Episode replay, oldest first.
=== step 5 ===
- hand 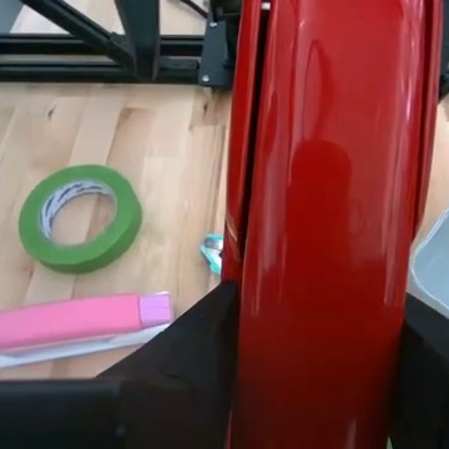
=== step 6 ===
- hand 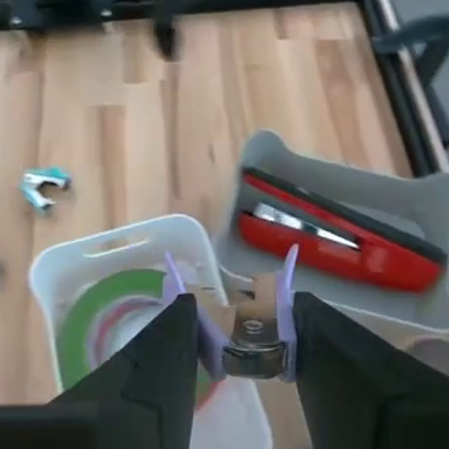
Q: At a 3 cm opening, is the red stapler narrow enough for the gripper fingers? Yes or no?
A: No.
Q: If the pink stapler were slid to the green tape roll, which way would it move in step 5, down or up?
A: Up.
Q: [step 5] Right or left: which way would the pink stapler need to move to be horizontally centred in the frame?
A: Right.
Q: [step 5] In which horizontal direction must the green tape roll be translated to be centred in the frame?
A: Right.
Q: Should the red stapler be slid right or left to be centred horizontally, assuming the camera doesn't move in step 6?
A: Left.
